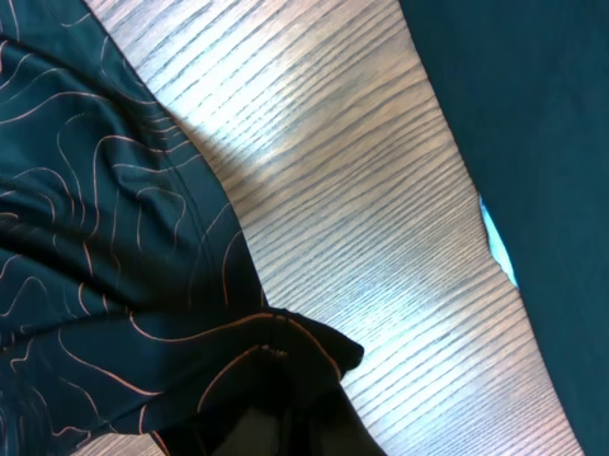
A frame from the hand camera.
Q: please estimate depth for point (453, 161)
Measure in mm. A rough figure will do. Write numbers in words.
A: Two hundred seventy-eight millimetres.
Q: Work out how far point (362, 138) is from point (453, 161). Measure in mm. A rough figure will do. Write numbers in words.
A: Sixty-five millimetres.
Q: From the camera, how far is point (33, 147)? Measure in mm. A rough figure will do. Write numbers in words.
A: Two hundred fifty-two millimetres.
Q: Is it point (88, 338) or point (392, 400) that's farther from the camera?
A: Point (392, 400).
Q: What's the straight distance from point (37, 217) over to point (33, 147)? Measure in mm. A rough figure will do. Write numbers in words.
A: Forty-six millimetres.
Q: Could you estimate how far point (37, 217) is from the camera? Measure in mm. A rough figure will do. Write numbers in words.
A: Two hundred sixty-six millimetres.
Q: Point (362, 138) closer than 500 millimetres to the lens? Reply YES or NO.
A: YES.
